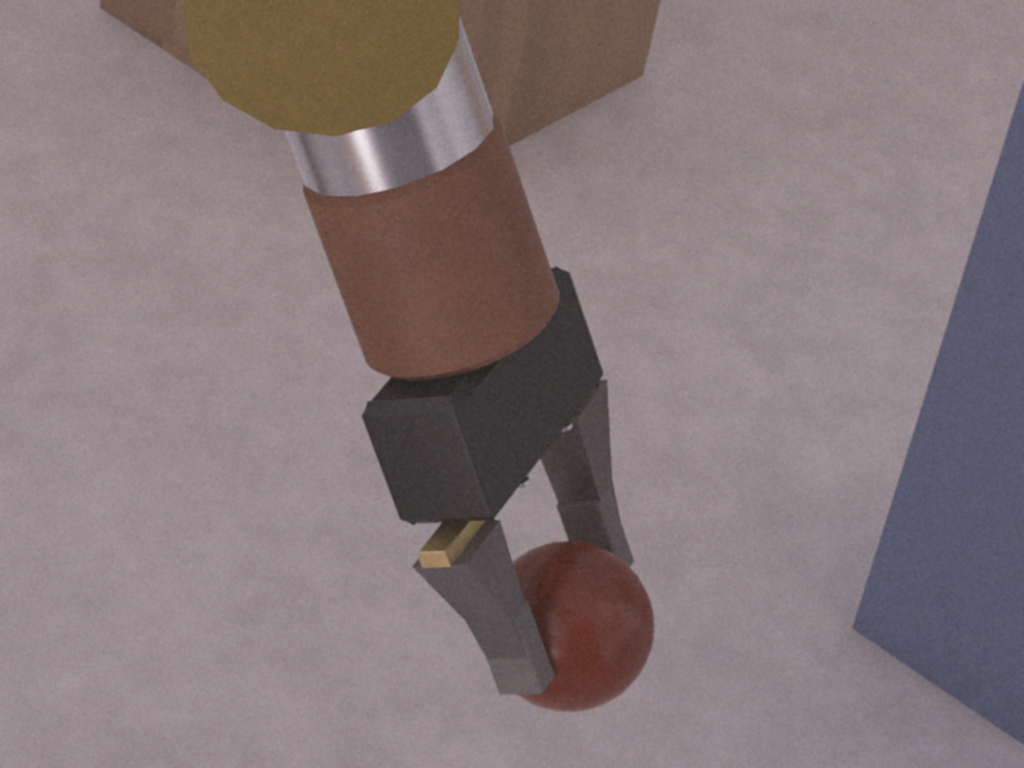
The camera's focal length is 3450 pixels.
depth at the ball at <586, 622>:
111 cm
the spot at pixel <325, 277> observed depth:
344 cm
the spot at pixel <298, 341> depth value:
336 cm
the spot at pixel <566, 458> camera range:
115 cm
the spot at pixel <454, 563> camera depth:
107 cm
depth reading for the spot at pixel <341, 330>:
338 cm
